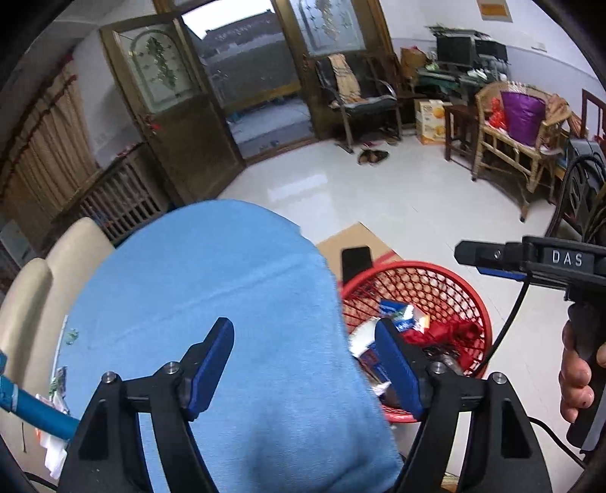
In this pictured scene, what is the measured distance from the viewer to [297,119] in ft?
7.982

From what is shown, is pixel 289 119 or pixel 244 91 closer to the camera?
pixel 244 91

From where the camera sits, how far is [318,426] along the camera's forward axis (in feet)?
0.660

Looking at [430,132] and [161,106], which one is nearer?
[161,106]

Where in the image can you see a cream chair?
[34,288]

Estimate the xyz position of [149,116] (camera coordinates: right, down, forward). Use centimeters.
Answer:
(-115.0, -108.9, 122.9)

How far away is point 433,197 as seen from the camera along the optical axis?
129.3 centimetres

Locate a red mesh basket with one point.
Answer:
(460,294)

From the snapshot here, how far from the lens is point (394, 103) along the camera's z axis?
1627 millimetres

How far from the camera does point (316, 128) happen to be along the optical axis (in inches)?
91.66

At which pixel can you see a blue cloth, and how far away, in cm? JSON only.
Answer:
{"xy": [212, 288], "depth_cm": 38.6}

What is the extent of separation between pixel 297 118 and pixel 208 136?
1129 mm

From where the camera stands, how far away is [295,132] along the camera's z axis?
254.1cm

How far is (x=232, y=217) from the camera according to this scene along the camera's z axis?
523 millimetres

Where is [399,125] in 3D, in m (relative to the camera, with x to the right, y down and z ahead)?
(0.930, -1.294, 1.834)

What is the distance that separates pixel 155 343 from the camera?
13.15 inches

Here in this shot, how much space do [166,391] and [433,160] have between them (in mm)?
2100

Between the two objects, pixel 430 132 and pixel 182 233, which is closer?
pixel 182 233

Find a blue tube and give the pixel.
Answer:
(34,410)

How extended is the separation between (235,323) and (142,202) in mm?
2056

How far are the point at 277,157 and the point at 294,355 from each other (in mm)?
2458
